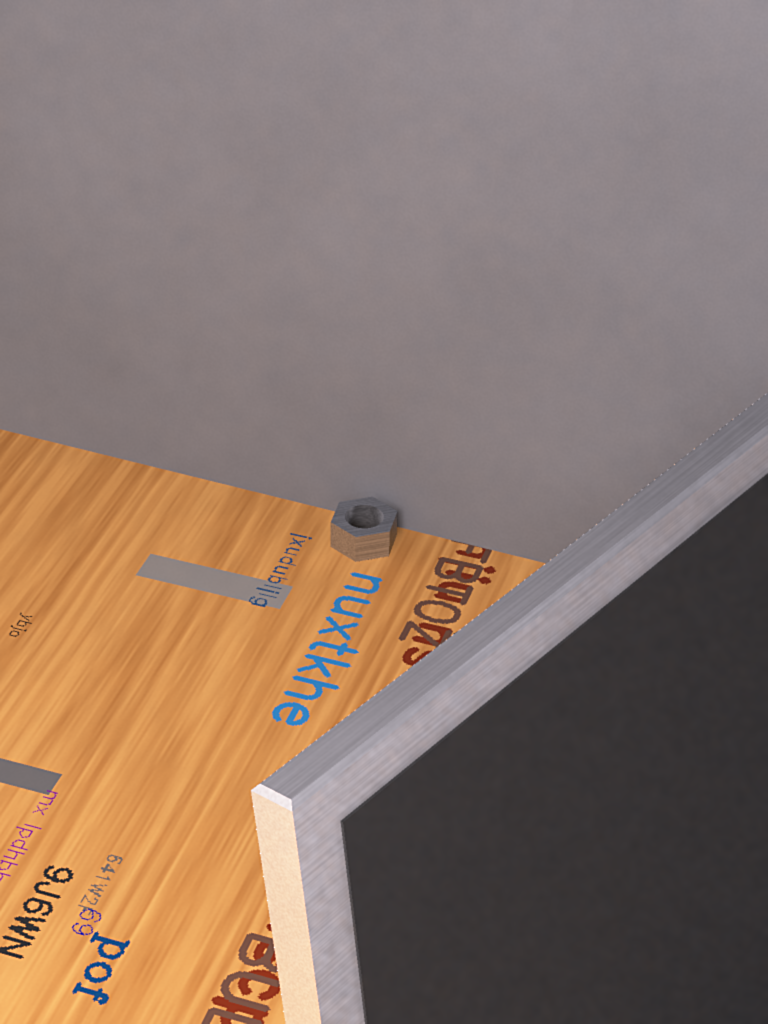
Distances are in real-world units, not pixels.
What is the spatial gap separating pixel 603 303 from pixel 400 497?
0.10 meters

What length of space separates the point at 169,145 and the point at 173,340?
69 mm

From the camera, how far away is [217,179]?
2.061 feet

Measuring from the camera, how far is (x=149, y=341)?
2.209 feet

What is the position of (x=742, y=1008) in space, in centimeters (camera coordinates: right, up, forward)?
(7.4, -10.3, 43.3)

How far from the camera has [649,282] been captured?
1.952ft

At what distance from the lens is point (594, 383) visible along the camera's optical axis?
62.1cm

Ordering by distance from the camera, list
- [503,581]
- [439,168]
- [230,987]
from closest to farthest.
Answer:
[230,987], [439,168], [503,581]

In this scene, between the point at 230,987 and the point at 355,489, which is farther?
the point at 355,489

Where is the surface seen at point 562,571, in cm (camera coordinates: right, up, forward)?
(2.9, -0.9, 33.5)

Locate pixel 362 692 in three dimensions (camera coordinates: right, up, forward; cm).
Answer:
(-0.6, -5.3, 61.6)

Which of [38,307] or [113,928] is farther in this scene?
[38,307]

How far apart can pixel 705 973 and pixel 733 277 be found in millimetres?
234

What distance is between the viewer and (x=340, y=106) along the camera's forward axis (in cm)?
59.8

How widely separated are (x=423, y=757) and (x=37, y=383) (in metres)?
0.41

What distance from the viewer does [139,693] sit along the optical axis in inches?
24.14

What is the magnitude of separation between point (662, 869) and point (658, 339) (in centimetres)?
24.9

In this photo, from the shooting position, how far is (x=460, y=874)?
1.083 feet

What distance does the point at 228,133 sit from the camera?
617mm

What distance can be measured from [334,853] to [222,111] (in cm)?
35.6

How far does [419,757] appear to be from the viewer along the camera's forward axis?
0.31m

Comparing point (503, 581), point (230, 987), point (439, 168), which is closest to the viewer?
point (230, 987)
